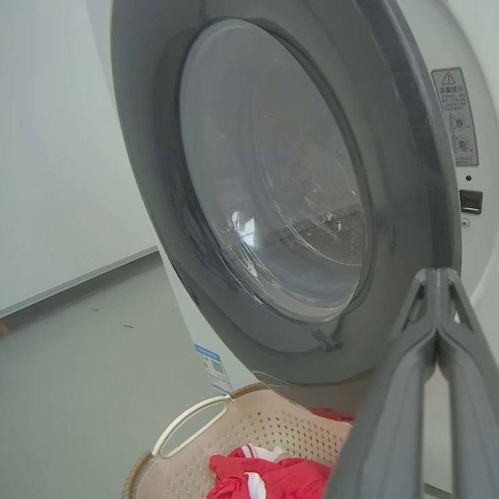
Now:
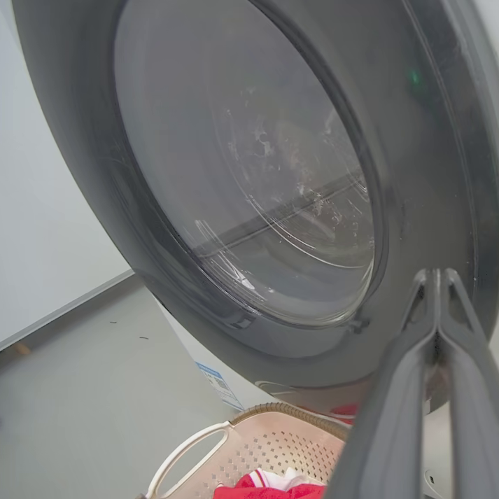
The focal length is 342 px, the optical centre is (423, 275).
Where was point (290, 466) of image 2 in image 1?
[278, 444]
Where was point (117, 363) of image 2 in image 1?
[102, 348]
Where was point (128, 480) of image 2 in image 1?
[113, 454]
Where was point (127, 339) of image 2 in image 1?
[112, 326]
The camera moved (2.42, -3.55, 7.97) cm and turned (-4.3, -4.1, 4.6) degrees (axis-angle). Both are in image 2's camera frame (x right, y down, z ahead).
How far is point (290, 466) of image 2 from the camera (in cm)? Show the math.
Same point in image 1: (278, 444)
Lens distortion: small
Without the rotation = (278, 444) rotated by (4.3, 4.1, -4.6) degrees = (322, 419)
Parallax in y = 419 - 466 = -47 px
Pixels from centre = 419 - 275 = 144 px
Depth = (focal length * move down - pixels from centre * move ahead) / parallax = (342 * (-3.55) - 144 * 7.97) / (-47) = (-1214.1 - 1147.68) / (-47) = -2361.78 / (-47) = 50.3 cm
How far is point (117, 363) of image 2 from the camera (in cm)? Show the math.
Same point in image 1: (102, 348)
Lens distortion: too large to triangulate
Depth ≈ 80.3 cm
